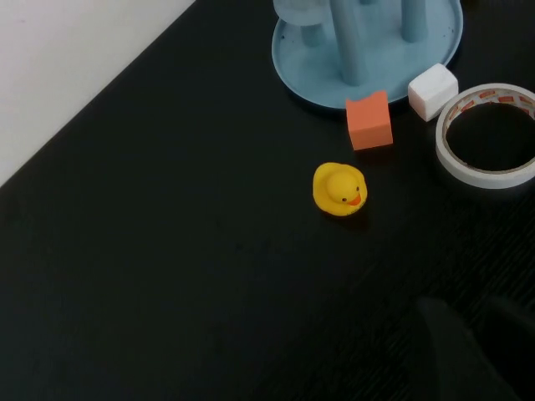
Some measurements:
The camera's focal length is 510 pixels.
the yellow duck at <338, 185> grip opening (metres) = 0.050
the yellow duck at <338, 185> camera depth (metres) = 0.454
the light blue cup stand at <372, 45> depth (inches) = 22.0
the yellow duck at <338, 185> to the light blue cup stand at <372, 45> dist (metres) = 0.196
